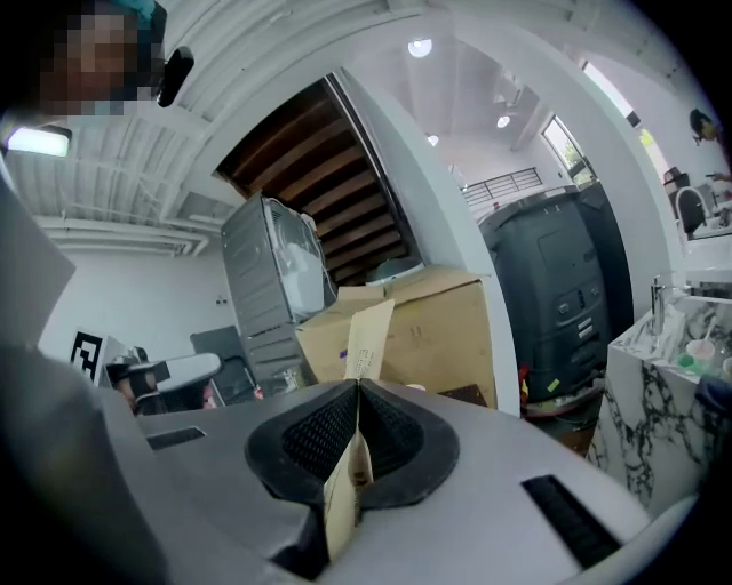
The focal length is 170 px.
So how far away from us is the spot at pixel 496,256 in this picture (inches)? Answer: 26.6 inches.
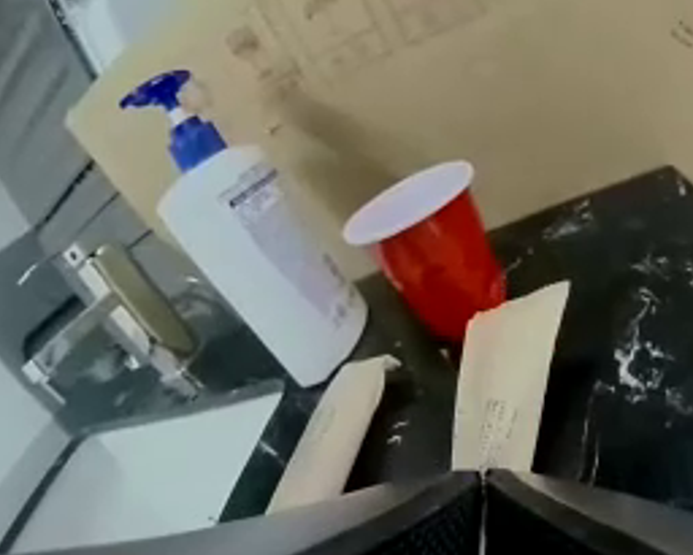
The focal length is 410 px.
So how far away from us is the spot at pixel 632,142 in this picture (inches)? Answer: 8.5 inches.
